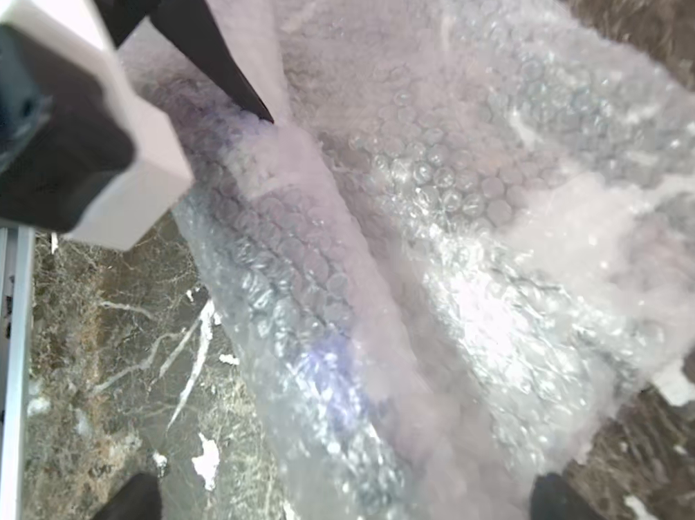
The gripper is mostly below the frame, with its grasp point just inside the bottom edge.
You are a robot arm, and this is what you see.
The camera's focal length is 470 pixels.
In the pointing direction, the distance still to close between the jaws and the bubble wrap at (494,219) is 0.127 m.
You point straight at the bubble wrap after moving 0.067 m to the right and 0.000 m up.
